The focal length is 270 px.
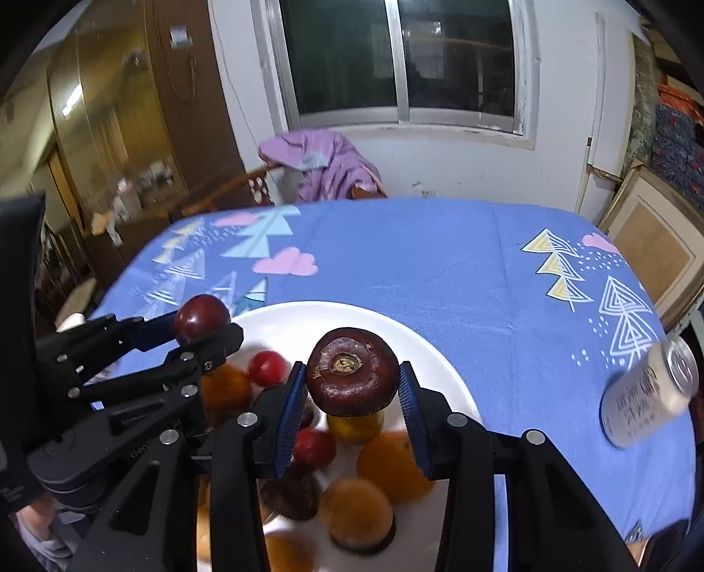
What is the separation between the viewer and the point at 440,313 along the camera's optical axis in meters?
0.250

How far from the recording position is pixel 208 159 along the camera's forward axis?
37.76 inches

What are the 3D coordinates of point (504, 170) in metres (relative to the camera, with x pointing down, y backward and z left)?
(-0.568, -0.960, -0.661)

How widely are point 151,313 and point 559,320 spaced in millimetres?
504

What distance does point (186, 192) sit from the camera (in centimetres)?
88.1

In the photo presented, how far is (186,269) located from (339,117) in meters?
1.106

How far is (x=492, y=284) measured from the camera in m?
0.265

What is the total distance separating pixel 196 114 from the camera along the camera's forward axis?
0.798 m

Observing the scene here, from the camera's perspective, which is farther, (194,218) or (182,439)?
(194,218)

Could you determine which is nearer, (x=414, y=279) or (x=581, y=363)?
(x=581, y=363)

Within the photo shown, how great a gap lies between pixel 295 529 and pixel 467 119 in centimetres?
136.6

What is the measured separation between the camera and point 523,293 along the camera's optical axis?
0.819ft

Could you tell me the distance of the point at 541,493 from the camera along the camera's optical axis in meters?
0.042

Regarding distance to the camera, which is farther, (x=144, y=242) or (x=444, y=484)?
(x=144, y=242)

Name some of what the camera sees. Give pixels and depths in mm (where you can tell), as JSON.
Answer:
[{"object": "dark maroon fruit", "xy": [352, 372], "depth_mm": 109}, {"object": "white plate", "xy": [339, 315], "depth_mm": 222}, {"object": "small red fruit", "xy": [267, 368], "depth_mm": 192}, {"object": "drink can", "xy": [647, 394]}, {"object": "blue tablecloth", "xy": [418, 264], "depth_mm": 298}]

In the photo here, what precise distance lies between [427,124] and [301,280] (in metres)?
1.095

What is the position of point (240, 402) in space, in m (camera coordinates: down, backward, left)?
(0.074, -0.174, 0.081)

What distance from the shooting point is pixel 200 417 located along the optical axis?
0.285 ft
